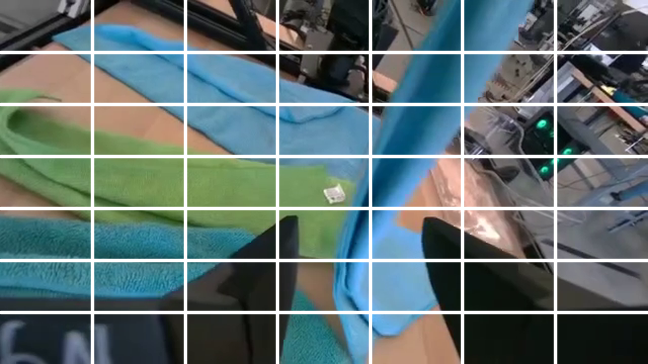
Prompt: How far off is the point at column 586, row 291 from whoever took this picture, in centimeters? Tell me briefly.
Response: About 6 cm.

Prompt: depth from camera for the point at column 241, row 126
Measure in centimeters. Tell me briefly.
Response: The point at column 241, row 126 sits about 42 cm away.

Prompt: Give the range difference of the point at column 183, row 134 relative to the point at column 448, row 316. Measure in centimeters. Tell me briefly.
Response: Roughly 28 cm farther from the camera.

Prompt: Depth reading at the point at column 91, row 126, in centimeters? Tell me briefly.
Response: The point at column 91, row 126 sits about 32 cm away.

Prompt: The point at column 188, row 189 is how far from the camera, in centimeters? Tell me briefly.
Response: About 31 cm.

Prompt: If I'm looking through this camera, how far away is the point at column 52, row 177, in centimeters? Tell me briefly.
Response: Somewhere near 26 cm.

